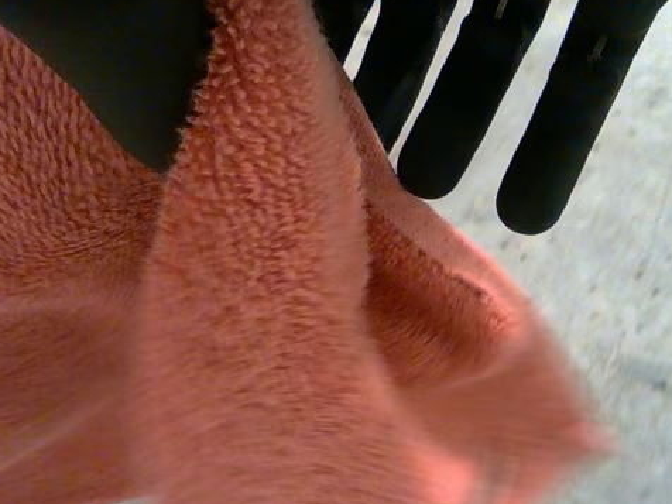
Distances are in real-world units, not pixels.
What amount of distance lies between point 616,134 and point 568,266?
0.17 m

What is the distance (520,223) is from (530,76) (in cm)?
55.5

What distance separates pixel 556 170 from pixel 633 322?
0.43 metres

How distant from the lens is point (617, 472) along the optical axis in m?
0.44

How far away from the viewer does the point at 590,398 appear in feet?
1.52

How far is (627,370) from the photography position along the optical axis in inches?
18.47

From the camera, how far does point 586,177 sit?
1.805ft

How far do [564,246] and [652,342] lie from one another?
112 millimetres

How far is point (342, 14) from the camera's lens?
0.13 m

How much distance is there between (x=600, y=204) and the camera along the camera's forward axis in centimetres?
53.6

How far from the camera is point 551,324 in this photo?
19.45 inches

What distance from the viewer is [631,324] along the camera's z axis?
0.48 m

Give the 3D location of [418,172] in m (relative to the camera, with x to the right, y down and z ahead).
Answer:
(0.019, -0.018, 0.128)

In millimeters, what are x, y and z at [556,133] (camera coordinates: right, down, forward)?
(47, -25, 115)

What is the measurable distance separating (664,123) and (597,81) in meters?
0.55

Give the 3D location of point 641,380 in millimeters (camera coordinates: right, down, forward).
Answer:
(257, 108, 464)

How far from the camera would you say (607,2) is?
10.3 cm

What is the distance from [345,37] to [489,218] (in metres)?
0.44
